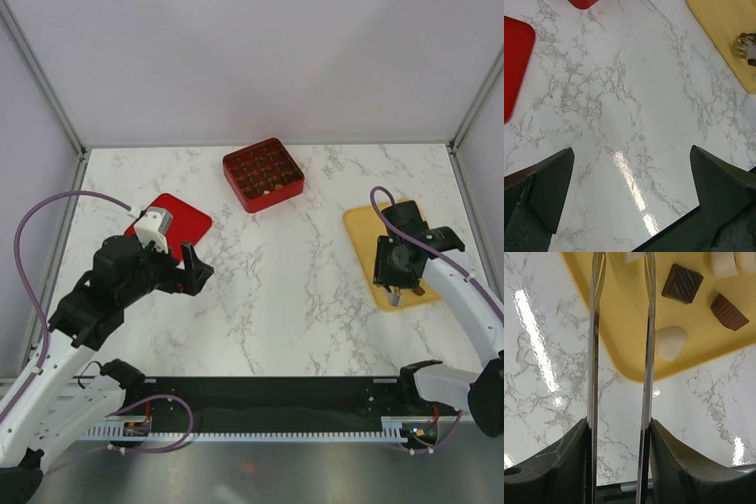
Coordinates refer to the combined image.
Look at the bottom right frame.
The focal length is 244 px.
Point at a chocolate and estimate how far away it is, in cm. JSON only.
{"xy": [682, 284], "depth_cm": 19.7}
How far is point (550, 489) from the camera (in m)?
0.064
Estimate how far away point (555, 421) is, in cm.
27.8
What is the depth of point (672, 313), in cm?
22.2
